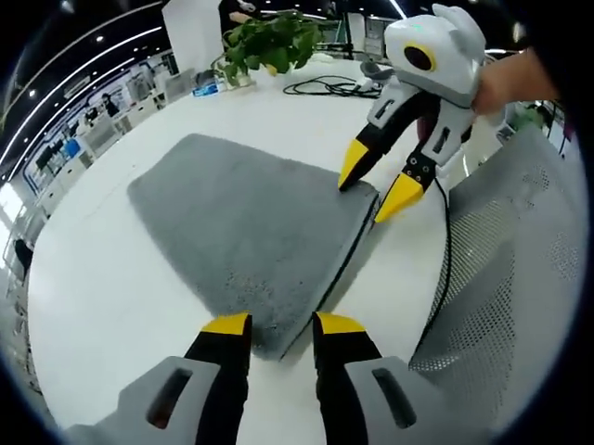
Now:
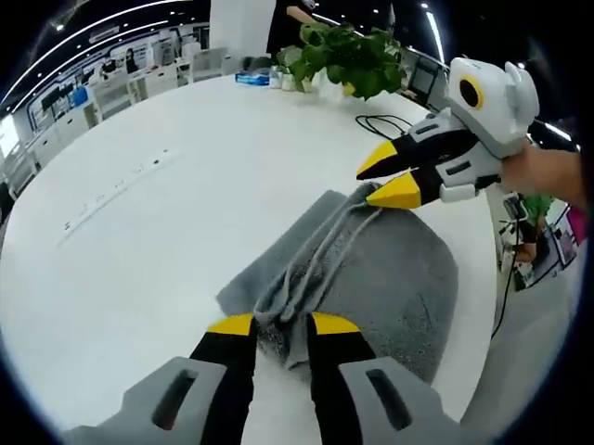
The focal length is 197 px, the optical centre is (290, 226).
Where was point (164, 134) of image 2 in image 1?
[139, 150]
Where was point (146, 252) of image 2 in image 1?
[123, 210]
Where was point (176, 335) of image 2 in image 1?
[128, 241]
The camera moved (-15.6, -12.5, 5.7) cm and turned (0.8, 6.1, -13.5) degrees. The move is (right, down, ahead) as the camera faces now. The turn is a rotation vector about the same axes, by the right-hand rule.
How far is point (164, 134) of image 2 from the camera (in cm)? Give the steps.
Match in image 1: (139, 150)
Lens distortion: too large to triangulate
Depth ≈ 31.8 cm
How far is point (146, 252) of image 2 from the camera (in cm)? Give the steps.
Match in image 1: (123, 210)
Lens distortion: too large to triangulate
Depth ≈ 16.8 cm
